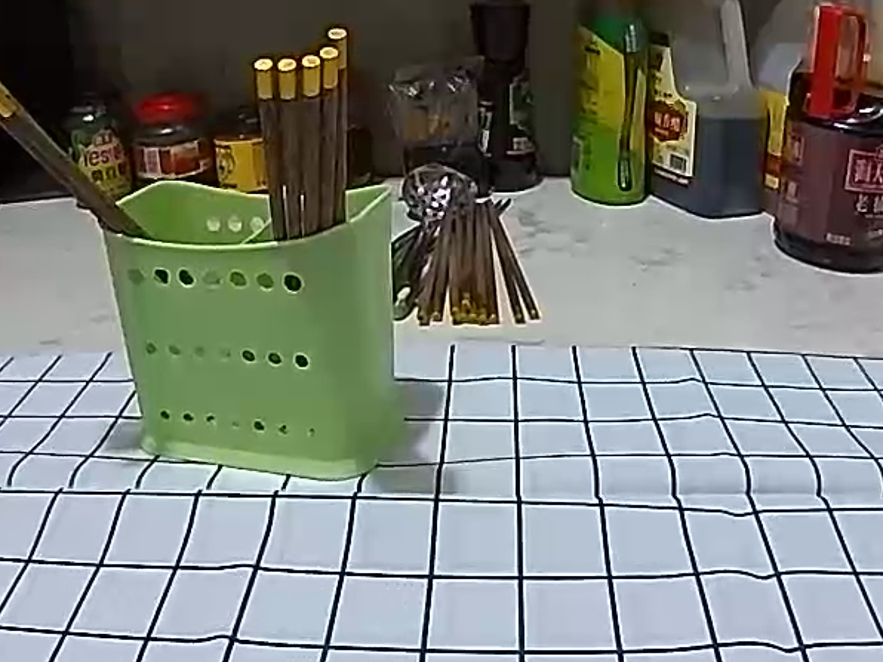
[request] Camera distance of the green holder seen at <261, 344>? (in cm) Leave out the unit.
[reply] 44.0
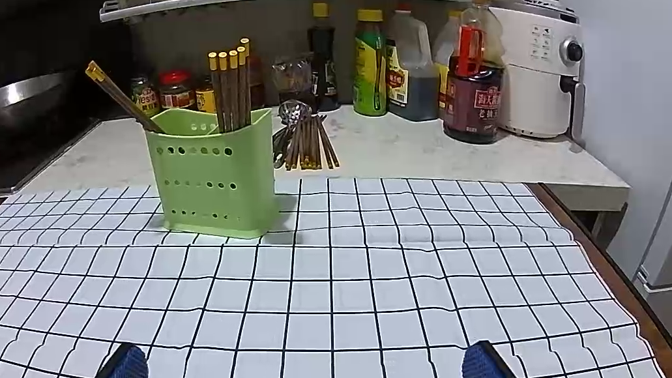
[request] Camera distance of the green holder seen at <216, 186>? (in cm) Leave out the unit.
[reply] 44.0
